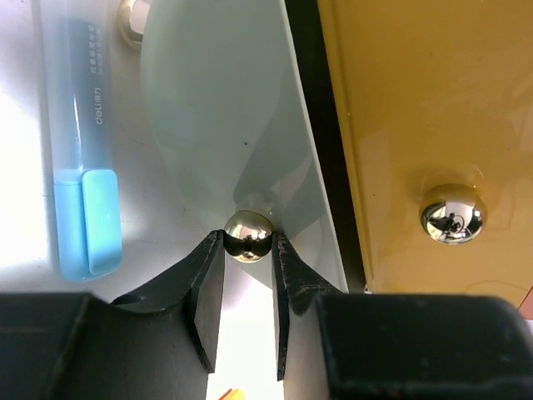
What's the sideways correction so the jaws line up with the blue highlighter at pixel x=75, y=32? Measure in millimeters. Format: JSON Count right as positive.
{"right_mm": -64}
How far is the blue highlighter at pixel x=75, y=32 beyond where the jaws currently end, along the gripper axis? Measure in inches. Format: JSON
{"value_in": 1.7}
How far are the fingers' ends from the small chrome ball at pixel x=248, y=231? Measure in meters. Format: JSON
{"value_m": 0.014}
